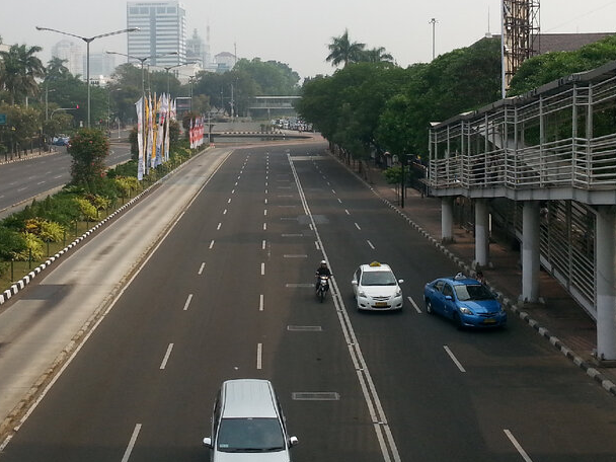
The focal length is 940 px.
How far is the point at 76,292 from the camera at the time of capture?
2997 centimetres

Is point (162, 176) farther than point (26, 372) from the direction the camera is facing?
Yes

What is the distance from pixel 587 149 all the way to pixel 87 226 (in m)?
28.9

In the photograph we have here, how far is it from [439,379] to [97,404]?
7.24 meters

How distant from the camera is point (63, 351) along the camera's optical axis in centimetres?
2249

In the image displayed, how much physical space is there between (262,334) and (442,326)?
5038mm

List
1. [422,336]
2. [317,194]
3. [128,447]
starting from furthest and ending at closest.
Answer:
1. [317,194]
2. [422,336]
3. [128,447]

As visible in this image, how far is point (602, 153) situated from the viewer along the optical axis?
22.0 metres

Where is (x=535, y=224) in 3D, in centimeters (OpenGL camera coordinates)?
(671, 23, -2837)

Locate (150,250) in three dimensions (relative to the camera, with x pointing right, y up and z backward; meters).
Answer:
(-6.53, -0.81, -38.72)

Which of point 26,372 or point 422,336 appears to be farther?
point 422,336

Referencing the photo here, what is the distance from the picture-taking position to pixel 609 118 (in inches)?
1155

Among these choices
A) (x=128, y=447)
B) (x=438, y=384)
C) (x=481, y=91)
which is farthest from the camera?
(x=481, y=91)

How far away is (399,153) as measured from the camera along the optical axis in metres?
59.7

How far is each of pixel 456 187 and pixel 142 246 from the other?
43.6 feet

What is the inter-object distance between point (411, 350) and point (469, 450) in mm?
7178

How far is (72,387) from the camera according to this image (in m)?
19.6

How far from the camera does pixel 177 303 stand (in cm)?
2847

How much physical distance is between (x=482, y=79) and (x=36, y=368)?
33.5m

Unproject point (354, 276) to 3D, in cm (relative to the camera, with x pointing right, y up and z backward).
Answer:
(146, -142, -3045)

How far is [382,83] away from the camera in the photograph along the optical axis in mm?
74505

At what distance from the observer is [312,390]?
64.2ft

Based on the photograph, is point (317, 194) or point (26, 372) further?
point (317, 194)
